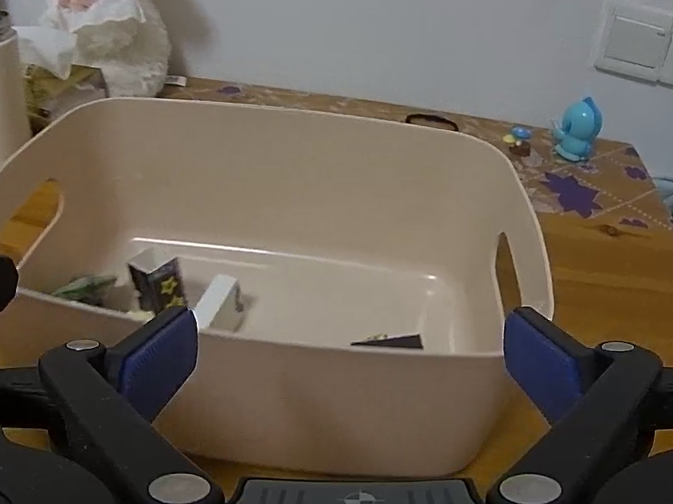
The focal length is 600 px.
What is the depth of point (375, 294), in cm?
41.4
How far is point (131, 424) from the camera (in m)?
0.068
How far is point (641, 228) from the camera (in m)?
0.528
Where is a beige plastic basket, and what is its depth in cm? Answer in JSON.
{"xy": [351, 228], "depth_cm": 42.3}
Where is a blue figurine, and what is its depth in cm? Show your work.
Pixel: (581, 120)
Edges: (565, 158), (589, 96)
Apparent size = sqrt((589 - 565)^2 + (158 - 96)^2) = 66 px
Physical size: about 7.3 cm
Depth = focal length * physical size / apparent size = 600 * 7.3 / 66 = 66.4 cm
